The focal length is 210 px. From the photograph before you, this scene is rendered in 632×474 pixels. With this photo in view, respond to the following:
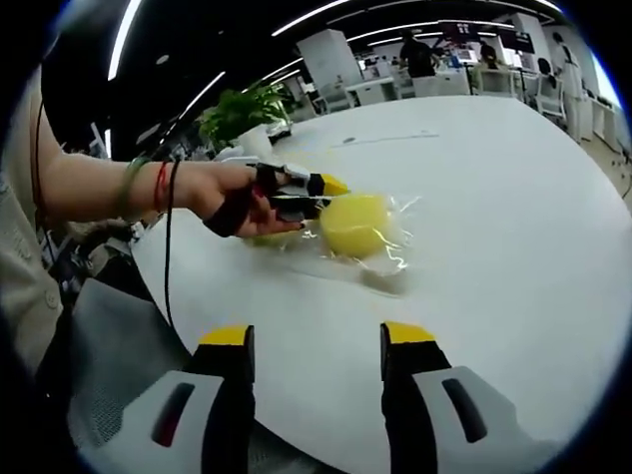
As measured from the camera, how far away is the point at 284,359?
0.560 feet

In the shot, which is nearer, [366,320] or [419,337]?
[419,337]

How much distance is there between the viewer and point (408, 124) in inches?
19.64

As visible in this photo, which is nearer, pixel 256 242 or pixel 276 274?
pixel 276 274

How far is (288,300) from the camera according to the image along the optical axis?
223 mm

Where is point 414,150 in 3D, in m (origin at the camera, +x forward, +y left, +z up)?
(0.367, -0.200, 0.175)

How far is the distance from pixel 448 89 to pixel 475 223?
2993mm

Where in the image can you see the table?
[515, 198]

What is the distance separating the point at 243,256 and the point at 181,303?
0.473 ft

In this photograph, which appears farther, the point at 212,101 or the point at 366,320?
the point at 212,101

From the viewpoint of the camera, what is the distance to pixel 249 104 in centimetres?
67.0

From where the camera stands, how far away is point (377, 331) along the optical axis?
0.16 metres

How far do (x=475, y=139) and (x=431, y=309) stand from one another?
0.40 metres

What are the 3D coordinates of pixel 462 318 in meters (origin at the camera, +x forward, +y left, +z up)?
(0.132, -0.120, -0.067)

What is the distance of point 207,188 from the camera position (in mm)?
190

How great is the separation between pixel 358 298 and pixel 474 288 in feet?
0.36

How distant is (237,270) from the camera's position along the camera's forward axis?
301 millimetres

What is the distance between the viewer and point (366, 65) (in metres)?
3.98
